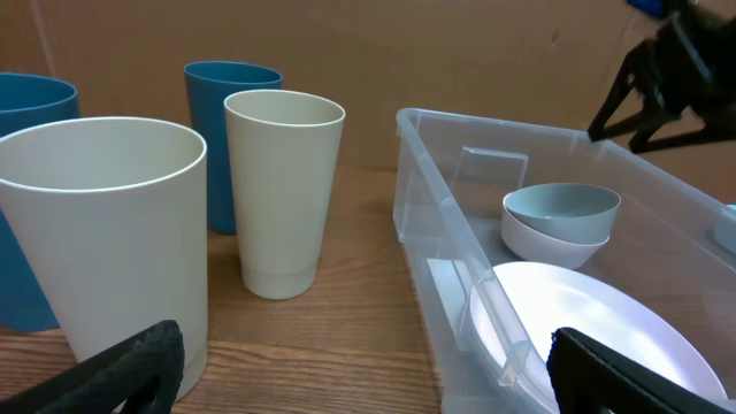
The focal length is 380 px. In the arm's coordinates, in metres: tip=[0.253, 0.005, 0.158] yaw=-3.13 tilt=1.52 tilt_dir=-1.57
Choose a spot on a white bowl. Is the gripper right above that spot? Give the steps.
White bowl: pixel (535, 246)
Going straight down, the gripper lands: below the picture
Offset right in the picture: about 0.204 m
Offset up in the picture: about 0.269 m
Picture right, in the arm's axes = (cos(yaw), sin(yaw)) = (cos(-3.13), sin(-3.13)) = (-1.000, -0.012)
Picture up, in the arm's axes = (-sin(yaw), cos(yaw)) = (0.012, -1.000)
Move = offset right * picture right + offset up * picture up = 0.204 * (-1.000, -0.012) + 0.269 * (0.012, -1.000) = (-0.201, -0.271) m
Goal = tip + move = (0.253, 0.005) + (-0.201, -0.271) = (0.052, -0.266) m
Length of the move = sqrt((-0.201)^2 + (-0.271)^2) = 0.337 m
Lined up (within 0.02 m)? 0.337 >= 0.02, so no
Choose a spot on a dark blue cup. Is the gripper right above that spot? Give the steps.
Dark blue cup: pixel (205, 84)
Going straight down, the gripper lands: below the picture
Offset right in the picture: about -0.140 m
Offset up in the picture: about 0.260 m
Picture right, in the arm's axes = (cos(yaw), sin(yaw)) = (cos(-3.13), sin(-3.13)) = (-1.000, -0.012)
Picture up, in the arm's axes = (-sin(yaw), cos(yaw)) = (0.012, -1.000)
Move = offset right * picture right + offset up * picture up = -0.140 * (-1.000, -0.012) + 0.260 * (0.012, -1.000) = (0.143, -0.258) m
Goal = tip + move = (0.253, 0.005) + (0.143, -0.258) = (0.396, -0.253) m
Length of the move = sqrt(0.143^2 + (-0.258)^2) = 0.295 m
Lined up (within 0.02 m)? 0.295 >= 0.02, so no
